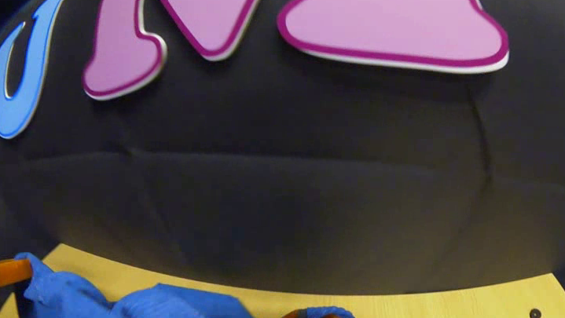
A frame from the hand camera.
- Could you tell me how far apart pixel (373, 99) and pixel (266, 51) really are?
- roughly 9.7cm
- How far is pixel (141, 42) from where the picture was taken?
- roughly 18.9cm
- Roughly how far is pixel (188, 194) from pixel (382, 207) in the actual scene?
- roughly 21.1cm
